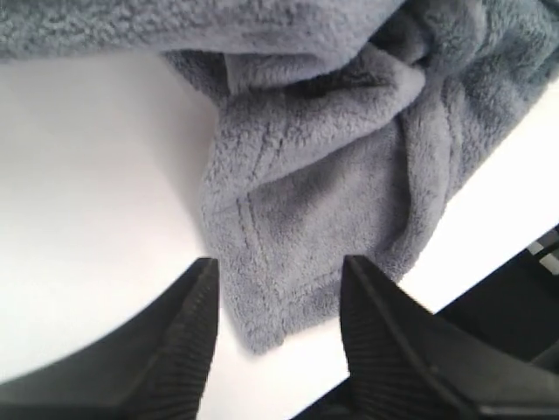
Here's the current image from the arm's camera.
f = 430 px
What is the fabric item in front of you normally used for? It looks like a towel, which is normally used for drying or wiping things.
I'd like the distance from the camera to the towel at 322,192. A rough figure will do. Roughly 8 in.
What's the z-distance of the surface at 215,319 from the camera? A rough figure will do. Roughly 4 in.
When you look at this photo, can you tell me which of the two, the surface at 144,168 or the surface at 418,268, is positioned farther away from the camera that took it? The surface at 418,268.
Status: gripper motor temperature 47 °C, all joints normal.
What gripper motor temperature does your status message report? The status message reports a gripper motor temperature of 47 °C.
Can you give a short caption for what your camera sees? Gripper over a crumpled grey cloth
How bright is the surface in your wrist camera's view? It is very bright and looks nearly white, with little visible detail.
